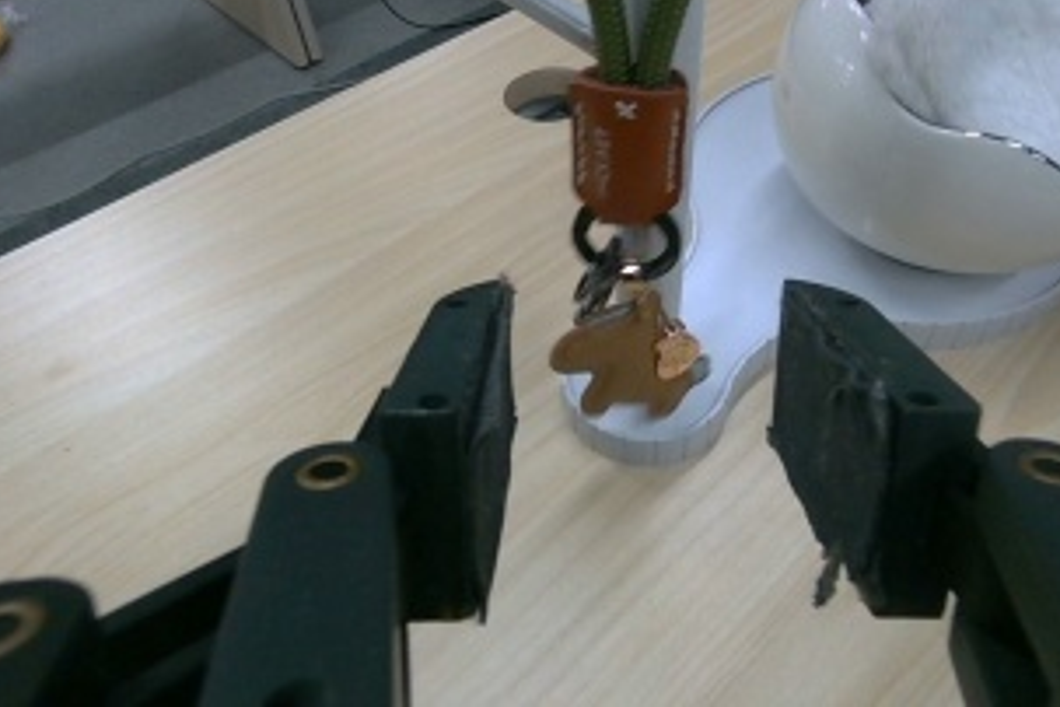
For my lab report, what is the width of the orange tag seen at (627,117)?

About 0.9 inches

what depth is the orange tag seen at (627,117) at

About 6.3 inches

